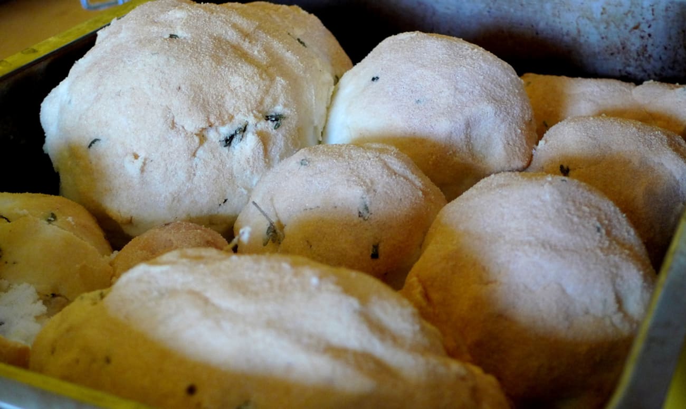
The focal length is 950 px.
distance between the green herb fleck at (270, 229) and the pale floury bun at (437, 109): 8.6 centimetres
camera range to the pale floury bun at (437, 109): 37.4 centimetres
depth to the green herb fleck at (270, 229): 33.7 centimetres
